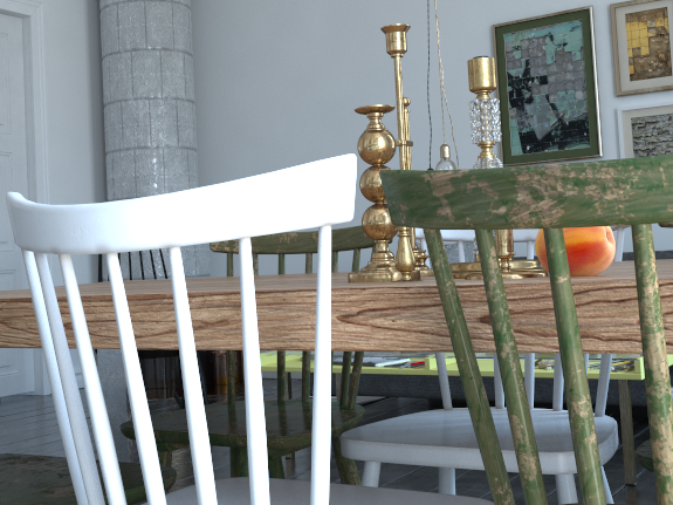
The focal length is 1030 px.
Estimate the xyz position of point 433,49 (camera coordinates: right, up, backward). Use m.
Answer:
(0.57, 1.19, -6.10)

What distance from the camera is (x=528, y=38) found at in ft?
19.1

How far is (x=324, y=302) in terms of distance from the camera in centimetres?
97

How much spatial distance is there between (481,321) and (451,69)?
206 inches

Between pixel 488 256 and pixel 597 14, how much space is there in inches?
201

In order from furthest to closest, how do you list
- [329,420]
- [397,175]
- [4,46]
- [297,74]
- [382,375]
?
1. [297,74]
2. [4,46]
3. [382,375]
4. [329,420]
5. [397,175]

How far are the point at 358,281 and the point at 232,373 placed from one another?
0.91 m

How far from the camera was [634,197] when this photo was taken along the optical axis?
79 cm

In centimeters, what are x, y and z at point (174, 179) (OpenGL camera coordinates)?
(-103, 46, -648)

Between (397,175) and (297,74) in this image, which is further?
(297,74)

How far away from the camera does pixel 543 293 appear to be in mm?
929

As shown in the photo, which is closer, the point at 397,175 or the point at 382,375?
the point at 397,175

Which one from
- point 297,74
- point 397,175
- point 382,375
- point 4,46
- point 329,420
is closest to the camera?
point 397,175

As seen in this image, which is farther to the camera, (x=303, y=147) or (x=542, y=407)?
(x=303, y=147)

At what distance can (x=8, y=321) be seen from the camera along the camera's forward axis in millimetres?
1251

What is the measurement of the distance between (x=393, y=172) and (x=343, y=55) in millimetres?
5581

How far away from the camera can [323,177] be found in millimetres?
947

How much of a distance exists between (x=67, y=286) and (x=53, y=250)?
40 mm

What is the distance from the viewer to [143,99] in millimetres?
6422

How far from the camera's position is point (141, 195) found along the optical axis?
642cm

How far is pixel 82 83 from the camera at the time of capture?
21.8ft

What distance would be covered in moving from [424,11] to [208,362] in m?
2.55

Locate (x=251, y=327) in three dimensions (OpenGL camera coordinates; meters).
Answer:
(-0.08, -0.07, -0.97)
